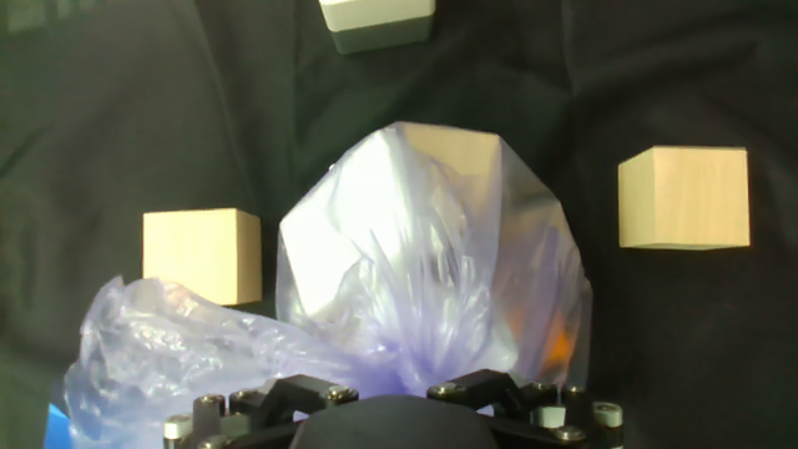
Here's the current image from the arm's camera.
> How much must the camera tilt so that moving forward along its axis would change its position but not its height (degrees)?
85°
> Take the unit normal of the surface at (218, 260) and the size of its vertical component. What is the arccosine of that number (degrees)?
1°
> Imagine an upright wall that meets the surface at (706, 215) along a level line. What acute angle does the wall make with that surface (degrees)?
89°
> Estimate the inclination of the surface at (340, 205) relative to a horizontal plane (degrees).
48°
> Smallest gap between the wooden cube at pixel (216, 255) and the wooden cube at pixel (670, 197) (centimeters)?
25.1 cm
